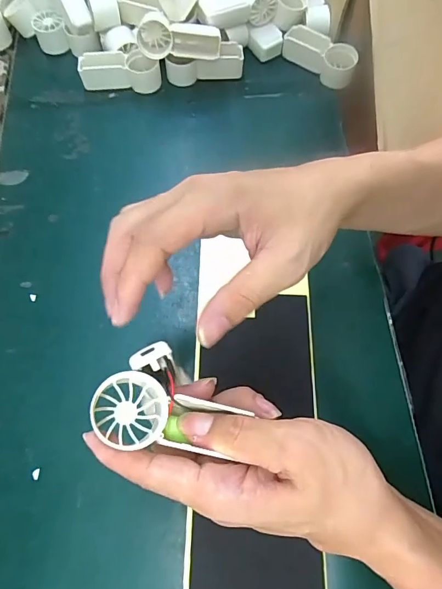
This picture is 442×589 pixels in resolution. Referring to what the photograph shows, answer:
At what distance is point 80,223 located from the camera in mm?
435

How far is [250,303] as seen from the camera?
0.713ft

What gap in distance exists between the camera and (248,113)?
19.44 inches

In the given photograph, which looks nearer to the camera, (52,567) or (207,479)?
(207,479)

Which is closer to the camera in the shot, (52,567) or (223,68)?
(52,567)

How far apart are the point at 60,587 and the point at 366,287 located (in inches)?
14.26

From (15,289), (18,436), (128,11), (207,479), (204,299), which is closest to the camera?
(207,479)

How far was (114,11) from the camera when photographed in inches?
18.96

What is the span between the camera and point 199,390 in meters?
0.244

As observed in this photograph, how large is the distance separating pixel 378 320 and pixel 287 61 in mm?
344

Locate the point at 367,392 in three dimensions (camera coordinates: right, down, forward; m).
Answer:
(0.135, 0.091, 0.377)

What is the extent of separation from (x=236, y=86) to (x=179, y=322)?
308 mm

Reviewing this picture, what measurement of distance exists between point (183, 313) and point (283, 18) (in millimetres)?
382

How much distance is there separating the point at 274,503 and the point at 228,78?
47.6cm

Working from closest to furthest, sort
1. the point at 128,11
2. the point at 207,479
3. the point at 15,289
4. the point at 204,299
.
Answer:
the point at 207,479, the point at 204,299, the point at 15,289, the point at 128,11

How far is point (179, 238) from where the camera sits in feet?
0.674

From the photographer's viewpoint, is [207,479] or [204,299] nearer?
[207,479]

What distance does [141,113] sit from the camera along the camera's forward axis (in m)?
0.490

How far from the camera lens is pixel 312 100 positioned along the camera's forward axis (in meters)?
0.500

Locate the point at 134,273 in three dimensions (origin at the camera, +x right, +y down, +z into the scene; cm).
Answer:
(-4.3, -1.0, 20.5)

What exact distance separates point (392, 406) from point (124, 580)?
26.3 cm

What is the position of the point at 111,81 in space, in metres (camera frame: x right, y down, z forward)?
(-0.129, -0.252, 0.485)

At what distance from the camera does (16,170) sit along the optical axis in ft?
1.482
